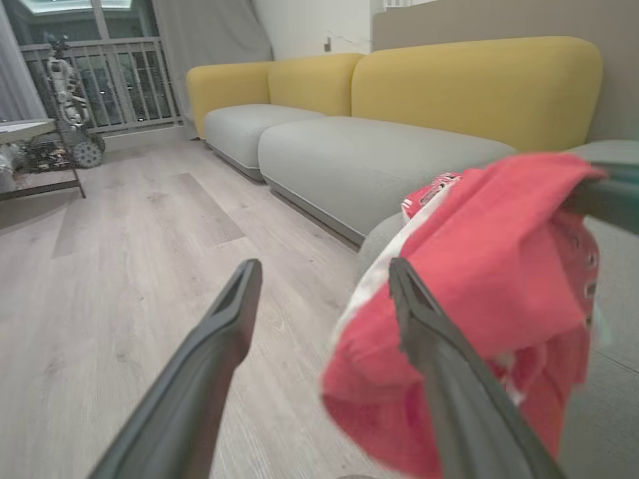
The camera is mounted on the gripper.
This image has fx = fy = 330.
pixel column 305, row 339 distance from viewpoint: 85 centimetres.
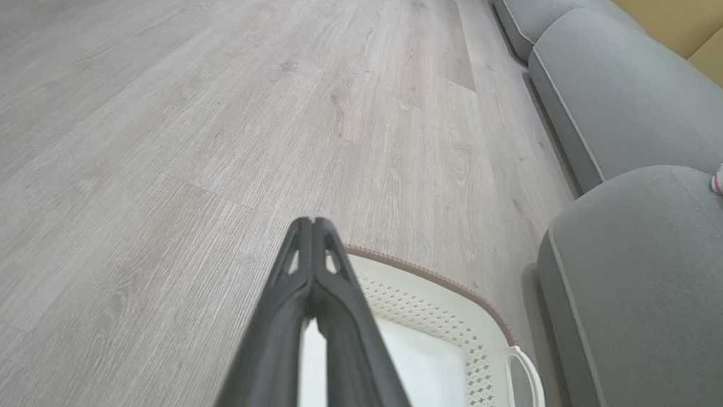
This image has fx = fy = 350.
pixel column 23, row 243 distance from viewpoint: 43 centimetres.
